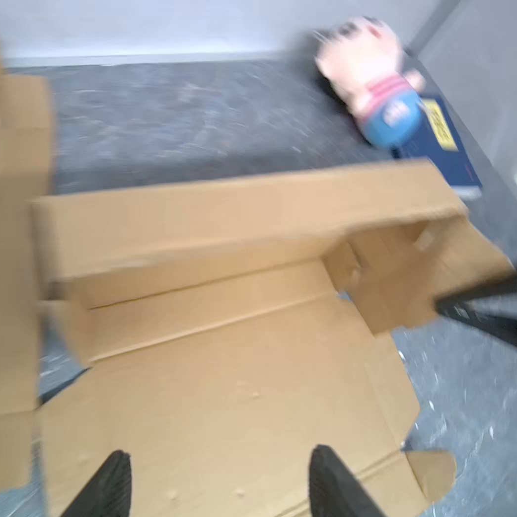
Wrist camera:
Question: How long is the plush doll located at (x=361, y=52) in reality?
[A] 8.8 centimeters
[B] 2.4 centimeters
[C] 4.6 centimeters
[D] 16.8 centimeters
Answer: D

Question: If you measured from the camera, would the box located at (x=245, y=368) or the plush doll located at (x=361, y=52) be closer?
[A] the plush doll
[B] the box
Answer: B

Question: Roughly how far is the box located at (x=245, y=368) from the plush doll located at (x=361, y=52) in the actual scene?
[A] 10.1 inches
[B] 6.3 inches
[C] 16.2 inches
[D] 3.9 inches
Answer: C

